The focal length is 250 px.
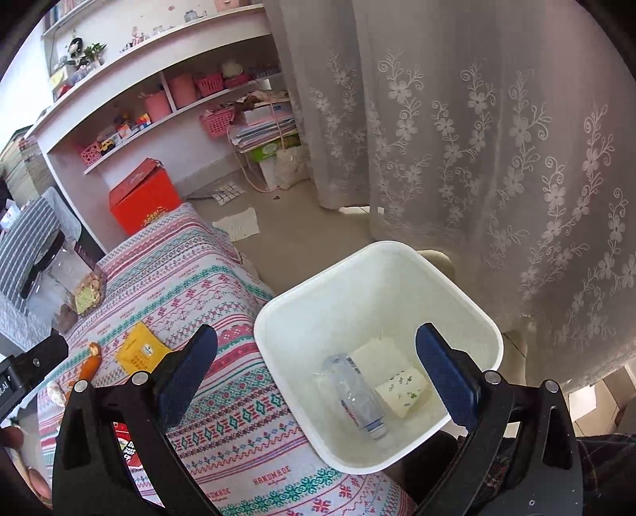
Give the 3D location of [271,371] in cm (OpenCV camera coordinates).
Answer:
(-4.7, 11.2, 22.3)

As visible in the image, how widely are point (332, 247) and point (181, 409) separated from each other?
0.641 metres

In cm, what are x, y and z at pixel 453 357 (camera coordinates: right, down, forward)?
(5.0, 3.6, 7.6)

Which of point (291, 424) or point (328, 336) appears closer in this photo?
point (291, 424)

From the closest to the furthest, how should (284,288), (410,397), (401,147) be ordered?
(410,397) < (401,147) < (284,288)

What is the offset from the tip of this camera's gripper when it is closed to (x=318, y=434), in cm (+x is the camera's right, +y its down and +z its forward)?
(-0.1, 11.8, 4.6)

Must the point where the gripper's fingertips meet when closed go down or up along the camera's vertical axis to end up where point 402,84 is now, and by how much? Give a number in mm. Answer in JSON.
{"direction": "up", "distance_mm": 317}

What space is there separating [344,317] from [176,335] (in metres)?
0.242

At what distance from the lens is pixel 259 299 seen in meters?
0.384

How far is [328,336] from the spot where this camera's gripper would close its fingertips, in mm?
254

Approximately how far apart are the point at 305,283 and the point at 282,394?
0.133 metres

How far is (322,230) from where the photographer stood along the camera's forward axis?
0.749m

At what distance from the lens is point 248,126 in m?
0.751

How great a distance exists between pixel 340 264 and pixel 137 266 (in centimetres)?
38.2

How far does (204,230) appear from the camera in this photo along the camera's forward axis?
44.1 centimetres

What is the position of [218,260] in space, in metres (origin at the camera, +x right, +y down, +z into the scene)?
(-0.155, 0.001, 0.358)

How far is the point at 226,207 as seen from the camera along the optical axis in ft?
3.099

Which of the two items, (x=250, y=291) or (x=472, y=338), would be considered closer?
(x=472, y=338)

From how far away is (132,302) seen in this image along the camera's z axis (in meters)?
0.321

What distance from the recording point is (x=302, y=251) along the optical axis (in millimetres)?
707

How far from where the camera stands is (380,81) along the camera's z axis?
312 millimetres

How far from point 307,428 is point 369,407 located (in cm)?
23.6

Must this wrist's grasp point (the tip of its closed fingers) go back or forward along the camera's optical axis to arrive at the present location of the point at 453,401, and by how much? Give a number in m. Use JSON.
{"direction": "back", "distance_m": 0.063}

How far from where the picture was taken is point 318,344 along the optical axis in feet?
1.197

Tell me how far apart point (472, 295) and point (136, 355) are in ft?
1.842

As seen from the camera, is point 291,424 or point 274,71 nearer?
point 291,424

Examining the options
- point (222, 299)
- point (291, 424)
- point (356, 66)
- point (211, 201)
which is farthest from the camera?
point (211, 201)
